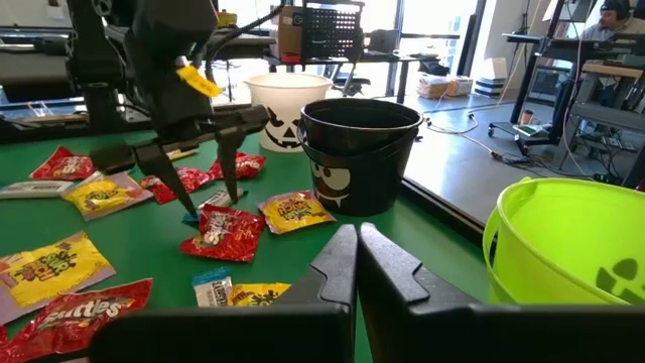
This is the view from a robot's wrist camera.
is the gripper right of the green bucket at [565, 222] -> No
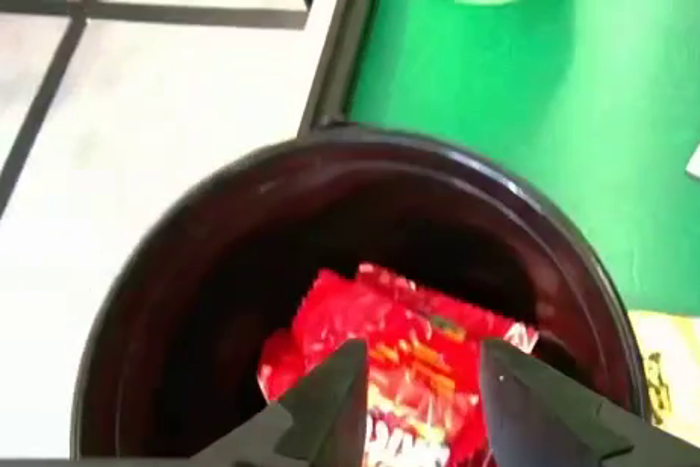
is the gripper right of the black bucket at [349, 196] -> Yes
